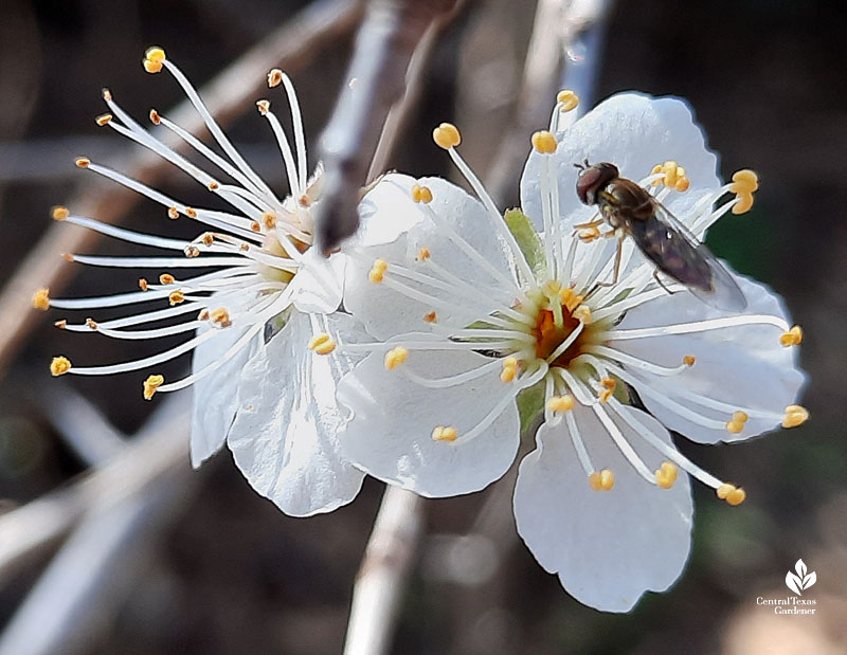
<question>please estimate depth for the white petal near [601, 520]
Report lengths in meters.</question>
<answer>Looking through the camera, the white petal near [601, 520] is about 0.064 meters away.</answer>
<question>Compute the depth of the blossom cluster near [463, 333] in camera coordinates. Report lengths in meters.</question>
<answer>The range from the camera to the blossom cluster near [463, 333] is 0.063 meters.</answer>
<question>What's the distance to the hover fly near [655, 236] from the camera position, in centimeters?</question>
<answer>Along the camera's viewing axis, the hover fly near [655, 236] is 6.2 centimeters out.</answer>
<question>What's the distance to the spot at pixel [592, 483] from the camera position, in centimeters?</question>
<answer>Along the camera's viewing axis, the spot at pixel [592, 483] is 6.2 centimeters out.</answer>
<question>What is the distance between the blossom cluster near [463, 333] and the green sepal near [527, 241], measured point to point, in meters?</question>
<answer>The green sepal near [527, 241] lies at a distance from the blossom cluster near [463, 333] of about 0.006 meters.</answer>
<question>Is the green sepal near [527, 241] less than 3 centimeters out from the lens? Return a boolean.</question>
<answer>False</answer>
